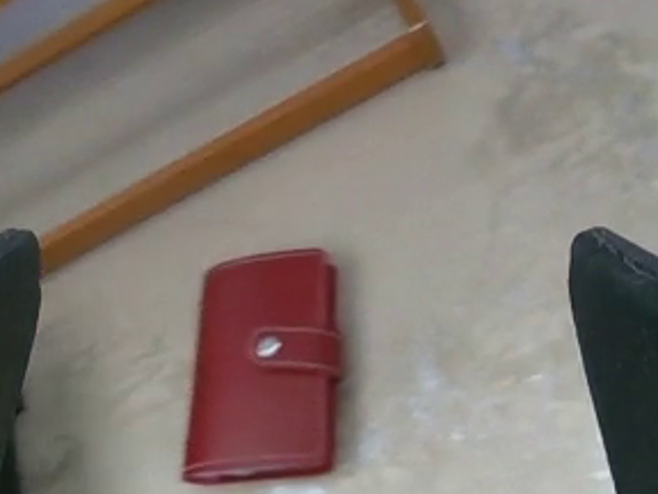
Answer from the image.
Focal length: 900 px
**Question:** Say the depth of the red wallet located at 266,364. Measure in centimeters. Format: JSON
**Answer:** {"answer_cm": 40.8}

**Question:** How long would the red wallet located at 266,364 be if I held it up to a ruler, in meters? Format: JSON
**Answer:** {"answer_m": 0.104}

